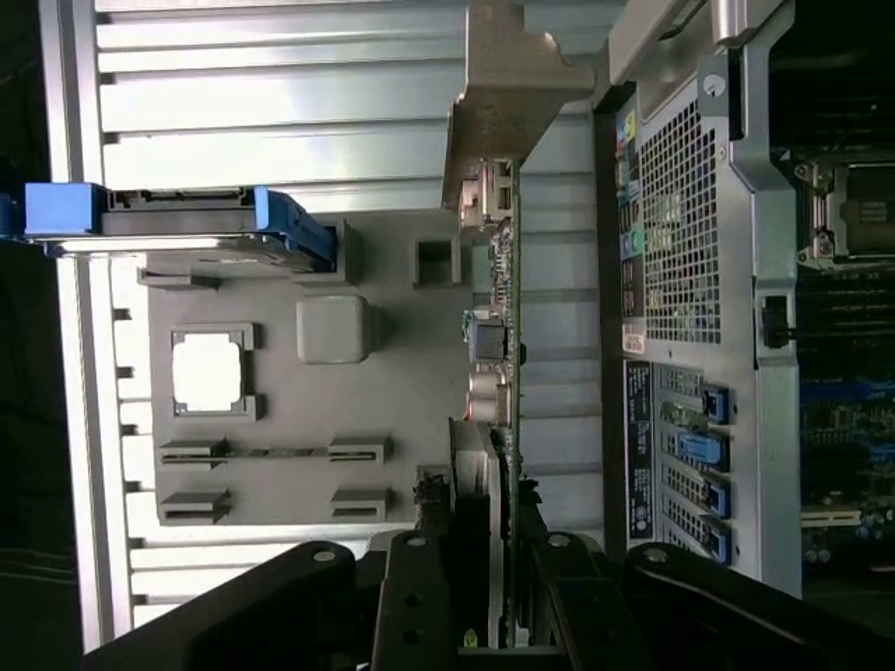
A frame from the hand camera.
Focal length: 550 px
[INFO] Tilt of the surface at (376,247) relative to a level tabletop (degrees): 0
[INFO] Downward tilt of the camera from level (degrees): 87
